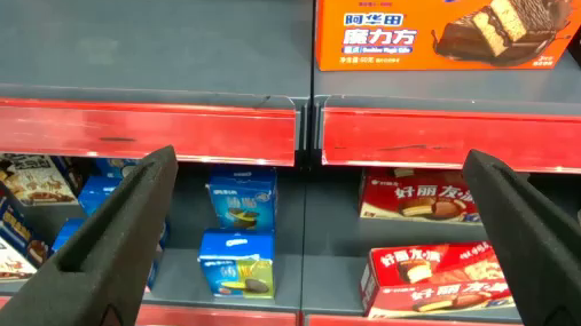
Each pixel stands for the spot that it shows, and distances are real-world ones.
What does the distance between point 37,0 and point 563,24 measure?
0.438m

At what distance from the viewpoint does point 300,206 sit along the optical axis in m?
0.682

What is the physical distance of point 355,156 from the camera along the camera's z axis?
0.264 metres

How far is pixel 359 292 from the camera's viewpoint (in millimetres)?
583

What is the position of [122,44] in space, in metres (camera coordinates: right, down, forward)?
(-0.137, -0.097, 0.307)

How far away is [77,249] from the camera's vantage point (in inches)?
3.09

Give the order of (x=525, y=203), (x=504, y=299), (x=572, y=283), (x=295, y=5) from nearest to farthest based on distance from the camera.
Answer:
(x=572, y=283)
(x=525, y=203)
(x=295, y=5)
(x=504, y=299)

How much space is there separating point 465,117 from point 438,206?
402 mm

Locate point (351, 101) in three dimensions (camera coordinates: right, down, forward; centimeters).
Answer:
(4.2, -4.3, 26.0)

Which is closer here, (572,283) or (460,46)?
(572,283)

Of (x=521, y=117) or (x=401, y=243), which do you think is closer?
(x=521, y=117)

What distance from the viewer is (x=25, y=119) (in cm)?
26.9

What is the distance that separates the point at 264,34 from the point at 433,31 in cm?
13.4

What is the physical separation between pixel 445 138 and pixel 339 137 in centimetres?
7.3

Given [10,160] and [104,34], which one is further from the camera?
[10,160]

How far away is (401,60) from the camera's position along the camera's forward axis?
0.271 m

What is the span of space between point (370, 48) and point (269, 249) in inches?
12.72

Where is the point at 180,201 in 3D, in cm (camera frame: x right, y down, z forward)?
(-20.3, 7.2, 69.3)

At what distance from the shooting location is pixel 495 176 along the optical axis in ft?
0.341

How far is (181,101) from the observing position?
10.52 inches

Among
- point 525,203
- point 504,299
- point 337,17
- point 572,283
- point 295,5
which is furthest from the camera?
point 504,299

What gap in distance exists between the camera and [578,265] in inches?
3.07

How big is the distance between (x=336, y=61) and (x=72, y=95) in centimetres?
19.0
